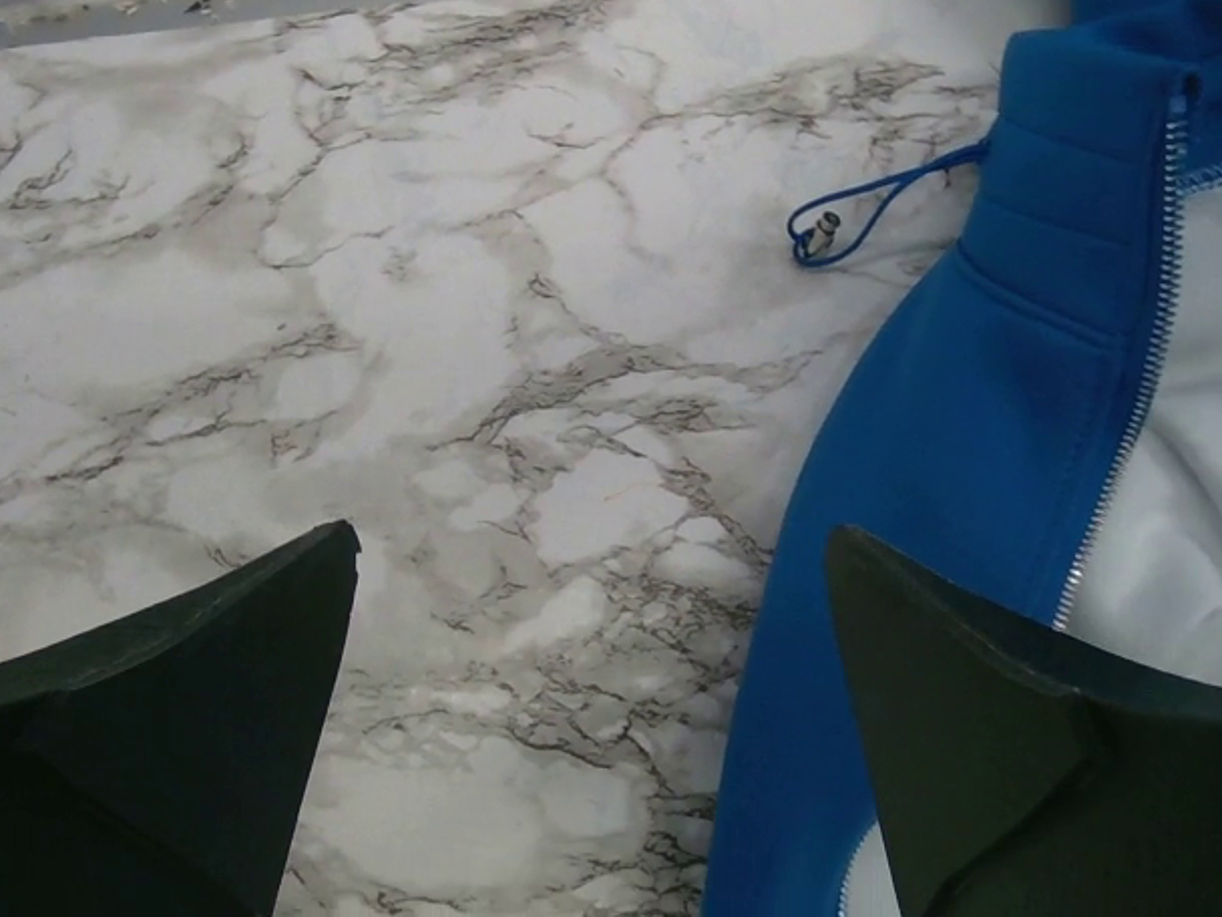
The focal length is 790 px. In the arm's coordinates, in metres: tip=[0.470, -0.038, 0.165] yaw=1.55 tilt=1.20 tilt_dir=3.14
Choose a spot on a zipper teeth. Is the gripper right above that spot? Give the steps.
Zipper teeth: at (1174, 131)
Where the gripper would land: (616, 622)
Error right in the picture ≈ 0.140 m
Error up in the picture ≈ 0.103 m
Picture right, in the arm's axes = (cos(yaw), sin(yaw)) = (cos(1.55), sin(1.55)) = (0.021, 1.000)
Picture up, in the arm's axes = (-sin(yaw), cos(yaw)) = (-1.000, 0.021)
Move = error right * picture right + error up * picture up = 0.140 * (0.021, 1.000) + 0.103 * (-1.000, 0.021) = (-0.100, 0.142) m
Target = tip + move = (0.470, -0.038) + (-0.100, 0.142) = (0.370, 0.104) m
Length of the move = sqrt((-0.100)^2 + 0.142^2) = 0.174 m
Lined up (within 0.02 m)? 0.174 >= 0.02, so no
